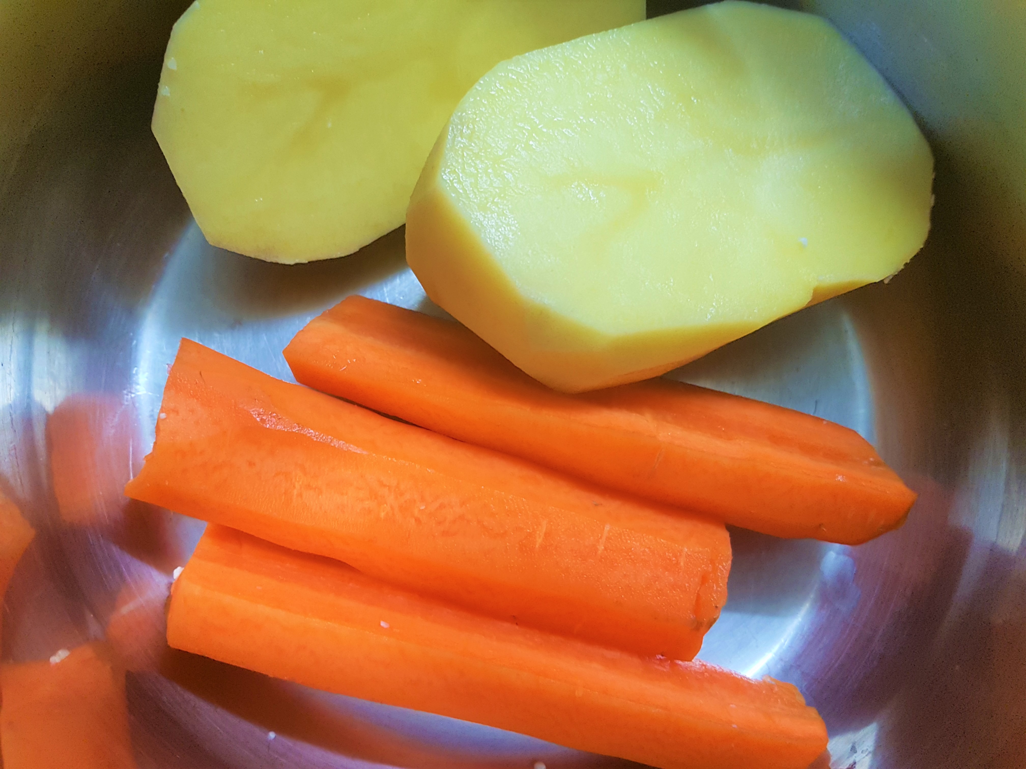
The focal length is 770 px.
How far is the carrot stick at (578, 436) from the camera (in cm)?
16.9
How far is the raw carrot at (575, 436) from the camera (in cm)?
16.9
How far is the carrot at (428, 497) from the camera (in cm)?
15.5
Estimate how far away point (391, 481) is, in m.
0.143
